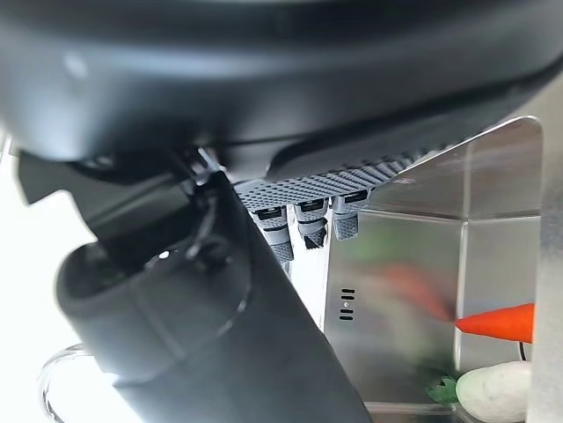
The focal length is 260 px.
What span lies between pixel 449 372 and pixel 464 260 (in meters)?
0.17

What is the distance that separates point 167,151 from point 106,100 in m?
0.01

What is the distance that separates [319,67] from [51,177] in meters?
0.05

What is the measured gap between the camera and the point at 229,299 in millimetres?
57

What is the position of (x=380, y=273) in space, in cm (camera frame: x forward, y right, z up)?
(39.0, 14.6, -7.8)

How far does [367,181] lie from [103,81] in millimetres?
73

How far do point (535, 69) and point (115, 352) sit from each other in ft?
0.34

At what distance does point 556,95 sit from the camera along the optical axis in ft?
0.31

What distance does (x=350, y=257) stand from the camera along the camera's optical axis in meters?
0.39

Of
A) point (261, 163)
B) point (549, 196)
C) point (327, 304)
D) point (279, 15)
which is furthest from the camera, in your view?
point (327, 304)

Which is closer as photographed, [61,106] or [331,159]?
[61,106]

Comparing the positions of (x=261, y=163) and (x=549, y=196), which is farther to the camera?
(x=549, y=196)

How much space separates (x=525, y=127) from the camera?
13.9 centimetres

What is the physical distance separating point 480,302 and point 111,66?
457 millimetres

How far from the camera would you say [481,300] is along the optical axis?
14.19 inches

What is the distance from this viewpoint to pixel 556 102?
0.10 meters

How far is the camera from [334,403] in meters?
0.06

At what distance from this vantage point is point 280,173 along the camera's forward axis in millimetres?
67

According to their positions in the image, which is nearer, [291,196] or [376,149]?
[376,149]

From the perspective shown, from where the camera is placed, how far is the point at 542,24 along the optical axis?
1.85 inches

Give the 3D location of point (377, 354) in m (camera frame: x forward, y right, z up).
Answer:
(0.390, 0.141, -0.196)

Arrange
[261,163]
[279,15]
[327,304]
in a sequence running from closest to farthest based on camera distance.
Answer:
[279,15], [261,163], [327,304]

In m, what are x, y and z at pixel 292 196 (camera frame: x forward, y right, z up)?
(0.096, 0.004, 0.009)
